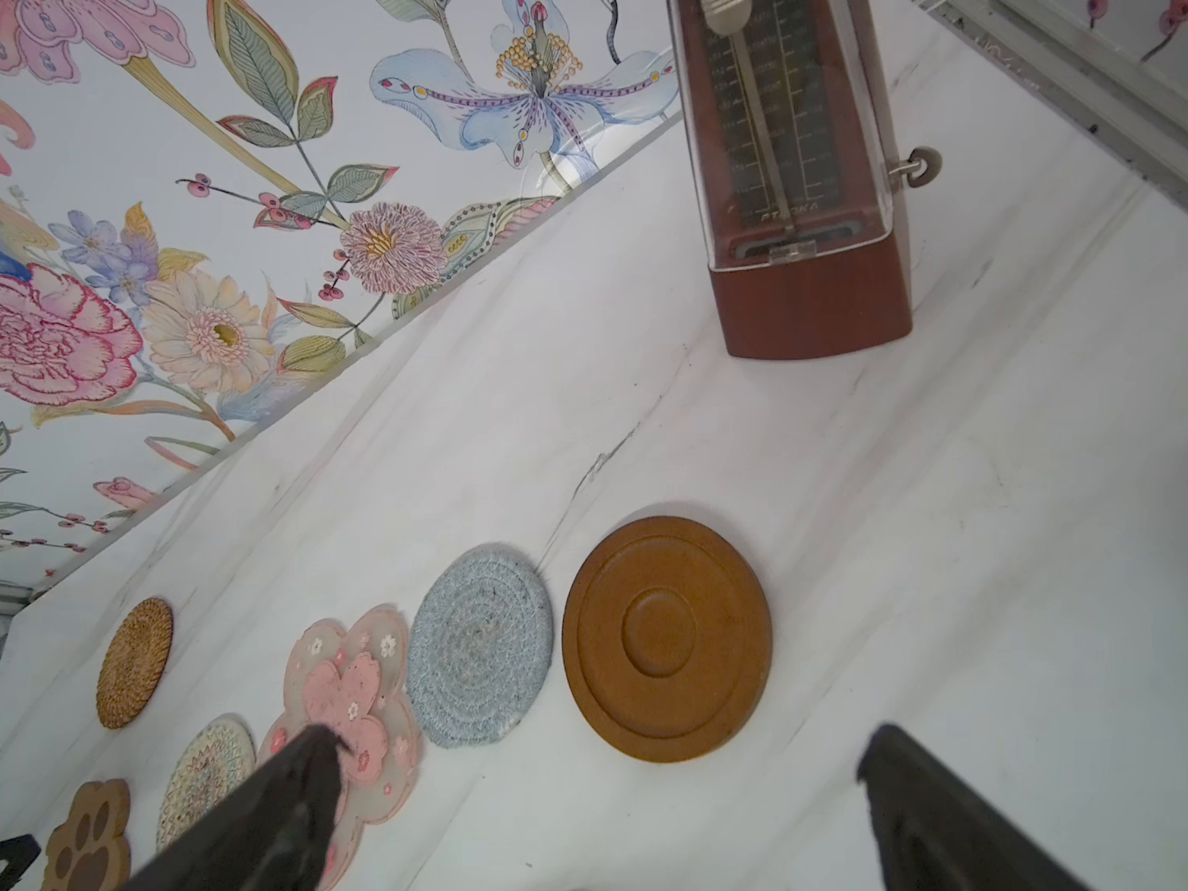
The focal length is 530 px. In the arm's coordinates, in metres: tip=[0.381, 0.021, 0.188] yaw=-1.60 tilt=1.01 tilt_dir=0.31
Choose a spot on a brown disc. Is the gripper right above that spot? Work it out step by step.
Brown disc: at (665, 621)
Spot straight below the gripper: (778, 739)
Error right in the picture ≈ -0.045 m
Error up in the picture ≈ 0.050 m
Picture right, in the arm's axes = (cos(yaw), sin(yaw)) = (cos(-1.60), sin(-1.60)) = (-0.029, -1.000)
Picture up, in the arm's axes = (-sin(yaw), cos(yaw)) = (1.000, -0.029)
Move = error right * picture right + error up * picture up = -0.045 * (-0.029, -1.000) + 0.050 * (1.000, -0.029) = (0.051, 0.044) m
New position = tip + move = (0.381, 0.021) + (0.051, 0.044) = (0.432, 0.065) m
Length of the move = sqrt(0.051^2 + 0.044^2) = 0.067 m
Lined up (within 0.02 m)? 0.067 >= 0.02, so no
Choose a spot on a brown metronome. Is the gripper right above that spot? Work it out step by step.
Brown metronome: at (782, 81)
Spot straight below the gripper: (778, 739)
Error right in the picture ≈ 0.058 m
Error up in the picture ≈ 0.197 m
Picture right, in the arm's axes = (cos(yaw), sin(yaw)) = (cos(-1.60), sin(-1.60)) = (-0.029, -1.000)
Picture up, in the arm's axes = (-sin(yaw), cos(yaw)) = (1.000, -0.029)
Move = error right * picture right + error up * picture up = 0.058 * (-0.029, -1.000) + 0.197 * (1.000, -0.029) = (0.195, -0.064) m
New position = tip + move = (0.381, 0.021) + (0.195, -0.064) = (0.576, -0.043) m
Length of the move = sqrt(0.195^2 + (-0.064)^2) = 0.205 m
Lined up (within 0.02 m)? 0.205 >= 0.02, so no
